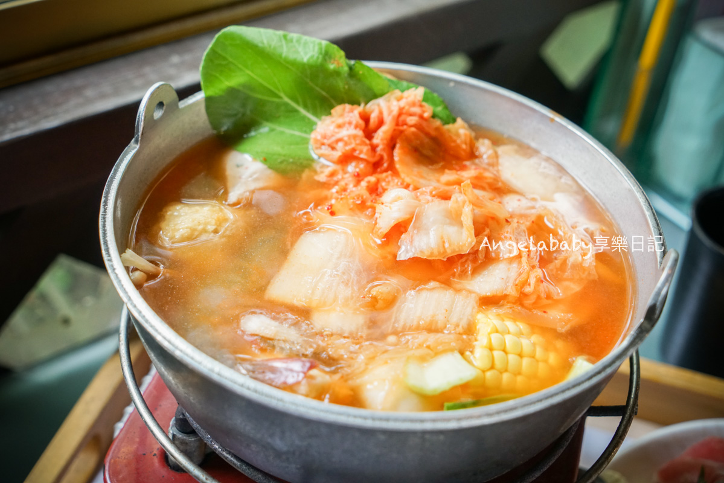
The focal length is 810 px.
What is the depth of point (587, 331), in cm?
36.1
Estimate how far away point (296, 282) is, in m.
0.364
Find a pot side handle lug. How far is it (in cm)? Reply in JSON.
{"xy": [657, 298], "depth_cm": 30.1}
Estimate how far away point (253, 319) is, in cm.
34.8
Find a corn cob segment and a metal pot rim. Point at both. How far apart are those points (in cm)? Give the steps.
Corn cob segment: at (515, 355), depth ≈ 33.7 cm
Metal pot rim: at (334, 409), depth ≈ 27.7 cm
Offset in the image plane ≈ 7.4 cm
Depth offset = 33.7 - 27.7 = 6.0 cm
Straight-line distance = √(offset in the image plane² + depth offset²) = √(7.4² + 6.0²) = 9.5 cm
